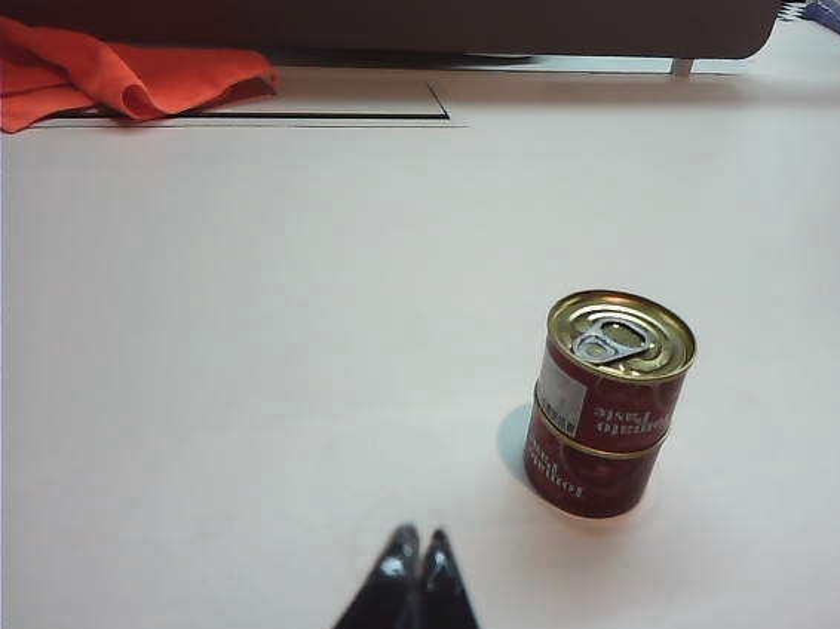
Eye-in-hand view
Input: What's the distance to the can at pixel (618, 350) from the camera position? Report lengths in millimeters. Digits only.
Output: 241
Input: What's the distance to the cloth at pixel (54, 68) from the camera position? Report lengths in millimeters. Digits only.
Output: 550
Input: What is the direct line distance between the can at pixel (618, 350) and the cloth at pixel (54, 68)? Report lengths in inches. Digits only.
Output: 21.4
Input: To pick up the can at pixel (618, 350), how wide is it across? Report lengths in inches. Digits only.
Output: 1.9
